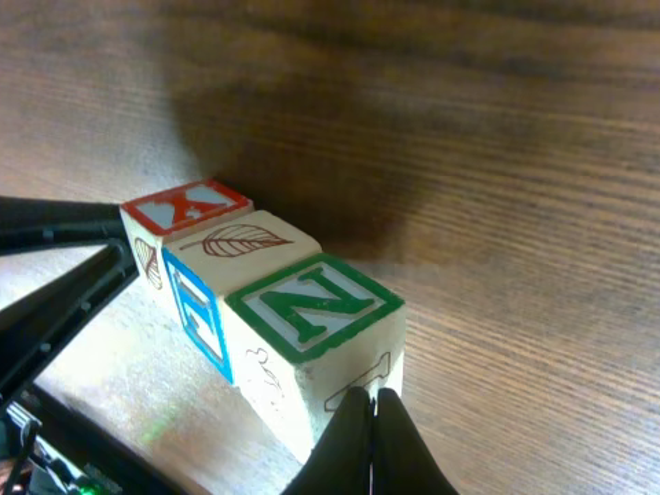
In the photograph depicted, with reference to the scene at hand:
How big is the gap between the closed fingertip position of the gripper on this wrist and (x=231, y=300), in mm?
37

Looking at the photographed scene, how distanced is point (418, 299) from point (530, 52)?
0.07 meters

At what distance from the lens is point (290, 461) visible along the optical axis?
214 mm

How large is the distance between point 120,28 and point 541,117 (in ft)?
0.44

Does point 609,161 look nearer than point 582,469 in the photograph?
Yes

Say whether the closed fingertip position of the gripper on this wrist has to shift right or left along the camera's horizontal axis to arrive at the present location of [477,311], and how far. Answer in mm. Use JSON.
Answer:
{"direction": "right", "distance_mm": 31}

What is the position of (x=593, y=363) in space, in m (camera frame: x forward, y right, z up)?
(0.101, 0.063, -0.028)

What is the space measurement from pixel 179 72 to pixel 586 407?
5.92 inches

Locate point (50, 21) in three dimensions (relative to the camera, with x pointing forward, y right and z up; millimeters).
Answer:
(171, -102, 83)

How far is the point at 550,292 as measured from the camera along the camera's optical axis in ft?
0.33

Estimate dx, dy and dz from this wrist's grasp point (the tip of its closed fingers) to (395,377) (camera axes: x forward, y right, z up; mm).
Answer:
(8, 7, 4)

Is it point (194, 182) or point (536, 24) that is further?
point (194, 182)

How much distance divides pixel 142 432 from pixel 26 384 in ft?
0.71

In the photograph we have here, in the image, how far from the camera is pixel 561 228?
9.2cm

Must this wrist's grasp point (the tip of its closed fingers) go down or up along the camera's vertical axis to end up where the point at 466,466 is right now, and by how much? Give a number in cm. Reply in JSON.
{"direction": "down", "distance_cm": 3.8}

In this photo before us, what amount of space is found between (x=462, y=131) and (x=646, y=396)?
7.5 centimetres

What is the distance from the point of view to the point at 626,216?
83 mm

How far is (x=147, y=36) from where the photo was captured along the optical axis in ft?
0.47

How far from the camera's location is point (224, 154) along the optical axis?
14.6 cm

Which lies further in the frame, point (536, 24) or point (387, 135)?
point (387, 135)

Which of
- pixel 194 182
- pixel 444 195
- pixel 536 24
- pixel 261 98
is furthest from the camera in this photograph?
pixel 194 182

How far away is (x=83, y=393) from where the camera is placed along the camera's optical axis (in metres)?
0.37

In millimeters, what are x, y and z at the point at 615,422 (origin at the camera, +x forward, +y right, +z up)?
(104, 71, -43)

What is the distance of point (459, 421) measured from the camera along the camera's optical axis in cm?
13.6

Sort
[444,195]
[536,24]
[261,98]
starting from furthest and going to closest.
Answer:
[261,98], [444,195], [536,24]

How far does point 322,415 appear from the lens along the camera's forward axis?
9.0 centimetres
